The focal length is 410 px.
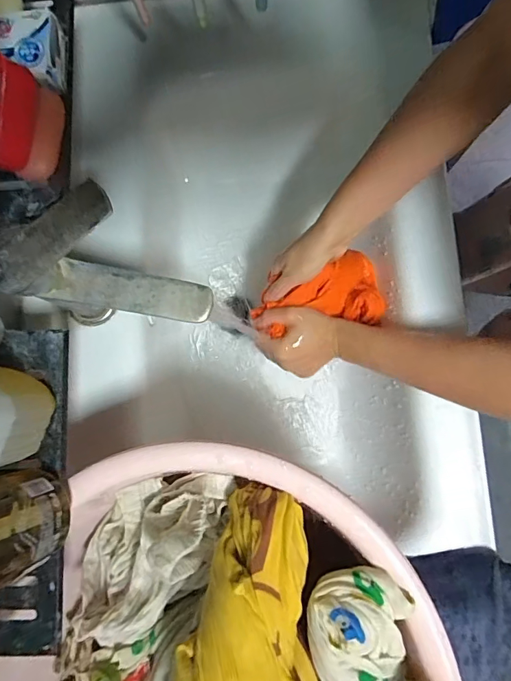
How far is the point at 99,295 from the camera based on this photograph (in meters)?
0.354

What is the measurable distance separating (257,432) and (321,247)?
11.18 inches

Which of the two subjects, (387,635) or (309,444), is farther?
(309,444)

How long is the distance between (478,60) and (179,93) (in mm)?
375

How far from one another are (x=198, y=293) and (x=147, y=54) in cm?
40.0

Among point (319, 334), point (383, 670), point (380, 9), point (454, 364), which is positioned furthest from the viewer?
point (380, 9)

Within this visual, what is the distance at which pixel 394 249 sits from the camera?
49.3 centimetres

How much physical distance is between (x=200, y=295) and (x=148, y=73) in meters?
0.379

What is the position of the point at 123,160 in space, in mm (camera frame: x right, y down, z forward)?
(-184, -252, 550)

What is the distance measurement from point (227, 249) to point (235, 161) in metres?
0.132

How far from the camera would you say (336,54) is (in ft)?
1.836

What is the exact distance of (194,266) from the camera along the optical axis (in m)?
0.622

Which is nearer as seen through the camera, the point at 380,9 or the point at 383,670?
the point at 383,670

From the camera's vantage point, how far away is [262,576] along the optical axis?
0.294m

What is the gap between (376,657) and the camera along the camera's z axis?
11.73 inches

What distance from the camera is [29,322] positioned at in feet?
1.474

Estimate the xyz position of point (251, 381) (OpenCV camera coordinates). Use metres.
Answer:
(-0.008, 0.055, 0.610)

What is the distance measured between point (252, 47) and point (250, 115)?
84mm

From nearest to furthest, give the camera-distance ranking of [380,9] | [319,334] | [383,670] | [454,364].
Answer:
[383,670] → [454,364] → [319,334] → [380,9]

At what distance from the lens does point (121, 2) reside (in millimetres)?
511

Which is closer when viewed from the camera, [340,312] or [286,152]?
[340,312]

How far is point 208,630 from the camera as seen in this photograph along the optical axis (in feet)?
0.952

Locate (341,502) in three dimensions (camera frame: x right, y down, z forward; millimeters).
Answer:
(66, 123, 327)
